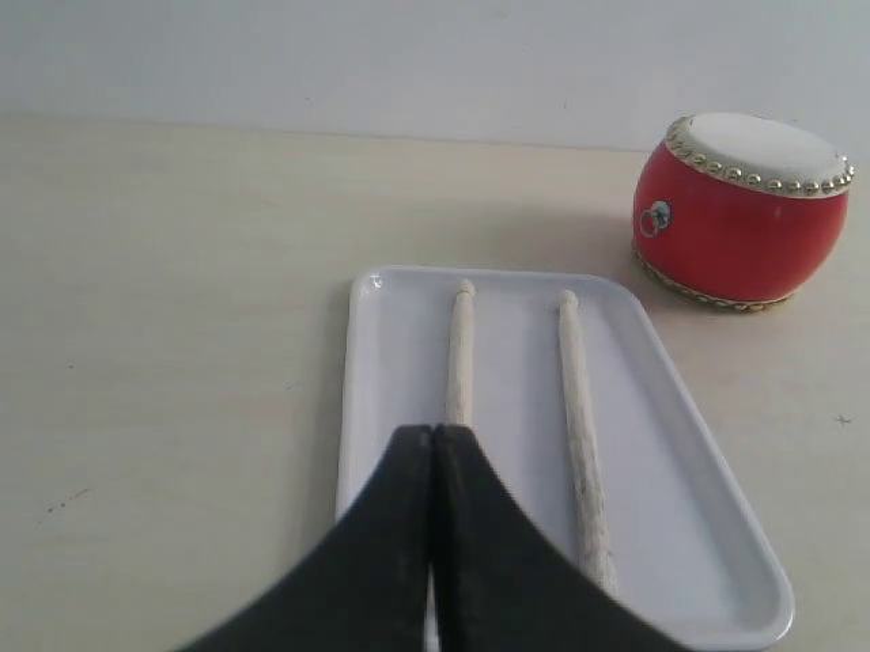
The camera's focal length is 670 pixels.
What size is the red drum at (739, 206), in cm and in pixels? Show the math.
Actual span ≈ 14.0 cm
Opposite edges: (710, 302), (766, 119)
Span in the image = √((766 - 710)² + (302 - 119)²) = 191 px
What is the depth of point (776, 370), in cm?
42.8
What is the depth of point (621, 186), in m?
0.629
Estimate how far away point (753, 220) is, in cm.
42.7
